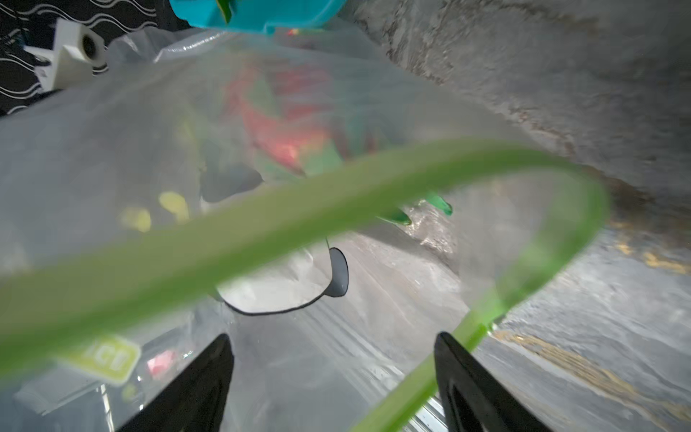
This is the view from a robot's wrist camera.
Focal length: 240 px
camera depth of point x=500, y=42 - 13.6 centimetres
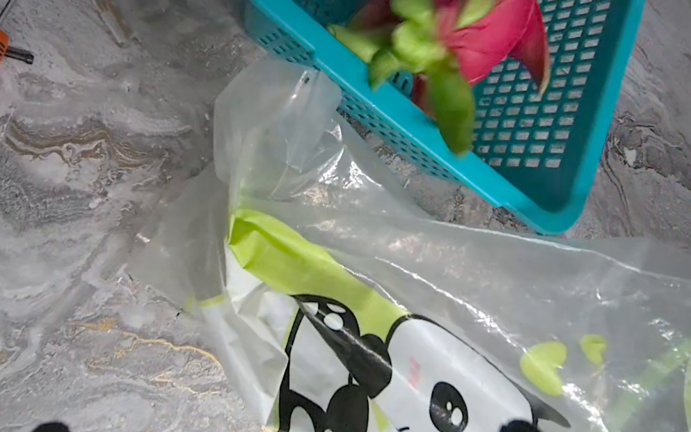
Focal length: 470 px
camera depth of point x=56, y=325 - 24.6 centimetres
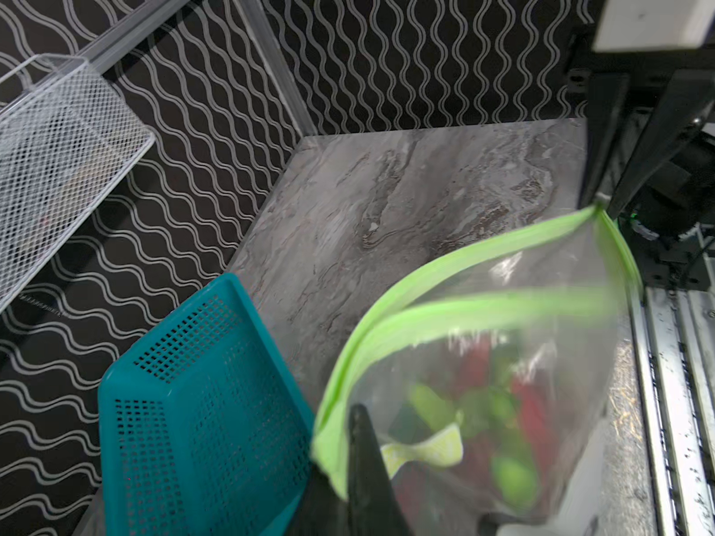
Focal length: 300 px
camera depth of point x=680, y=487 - 31.8 centimetres
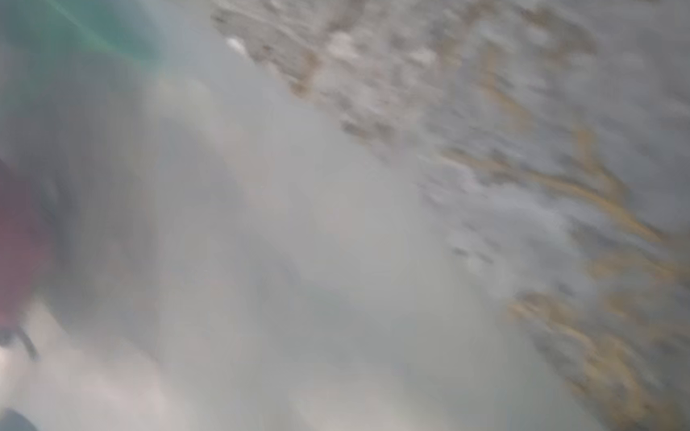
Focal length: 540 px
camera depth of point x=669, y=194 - 10.5 centimetres
